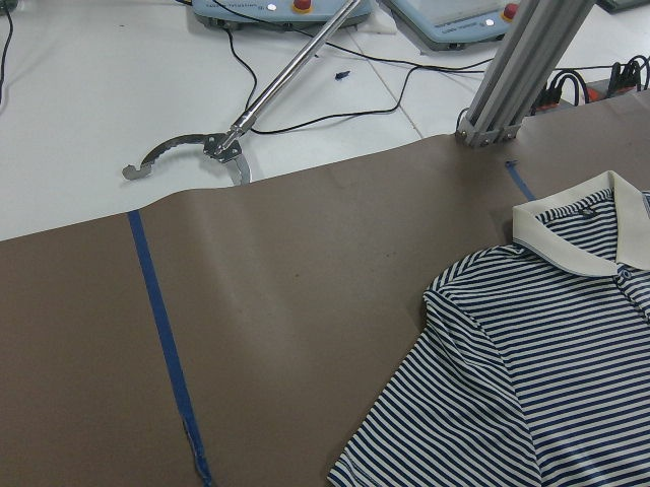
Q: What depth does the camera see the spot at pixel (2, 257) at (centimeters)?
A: Somewhere near 39.8cm.
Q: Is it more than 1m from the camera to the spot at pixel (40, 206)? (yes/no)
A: no
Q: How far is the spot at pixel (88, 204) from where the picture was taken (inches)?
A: 22.2in or so.
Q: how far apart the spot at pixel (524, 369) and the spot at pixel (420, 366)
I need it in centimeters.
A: Roughly 9.0cm in a straight line.
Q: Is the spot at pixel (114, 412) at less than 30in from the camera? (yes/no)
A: yes
